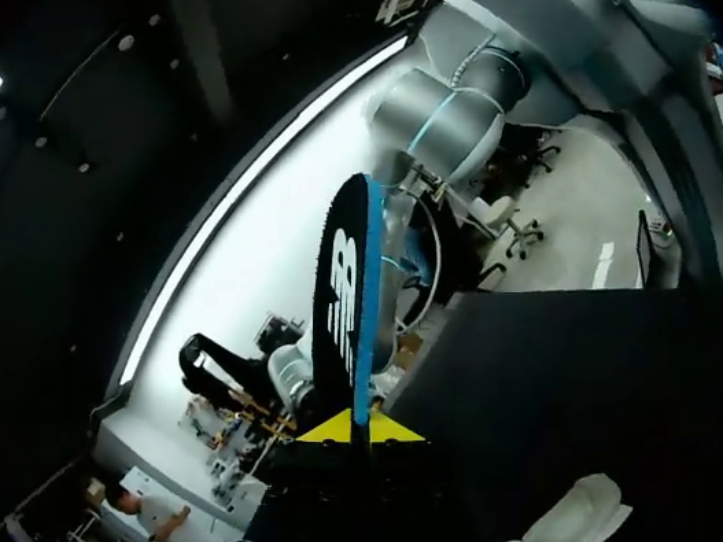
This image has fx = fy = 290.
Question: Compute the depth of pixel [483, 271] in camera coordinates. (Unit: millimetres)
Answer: approximately 2660 mm

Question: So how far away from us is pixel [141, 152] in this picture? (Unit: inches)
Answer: approximately 77.8 in

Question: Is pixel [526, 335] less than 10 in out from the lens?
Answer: nope

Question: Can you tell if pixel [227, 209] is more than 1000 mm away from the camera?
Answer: yep

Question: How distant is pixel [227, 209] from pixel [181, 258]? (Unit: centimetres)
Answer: approximately 71.9 cm

